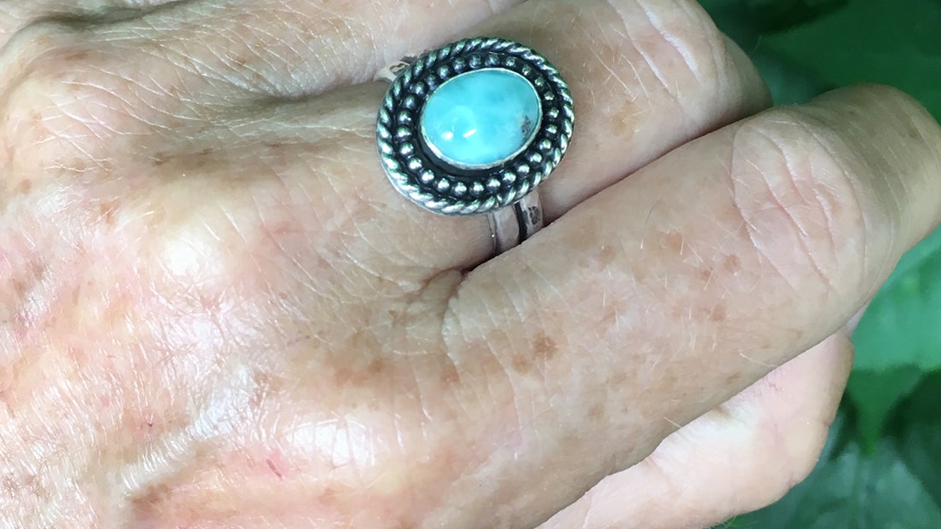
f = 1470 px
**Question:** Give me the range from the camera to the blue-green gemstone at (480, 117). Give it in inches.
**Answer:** ~5.8in

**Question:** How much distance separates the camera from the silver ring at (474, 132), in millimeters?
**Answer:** ~148mm

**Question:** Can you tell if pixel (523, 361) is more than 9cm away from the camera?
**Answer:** Yes

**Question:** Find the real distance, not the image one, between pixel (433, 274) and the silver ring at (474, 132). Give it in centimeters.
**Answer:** ~1.6cm

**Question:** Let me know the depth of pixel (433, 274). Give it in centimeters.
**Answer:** ~15.4cm

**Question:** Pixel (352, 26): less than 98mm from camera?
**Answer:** No

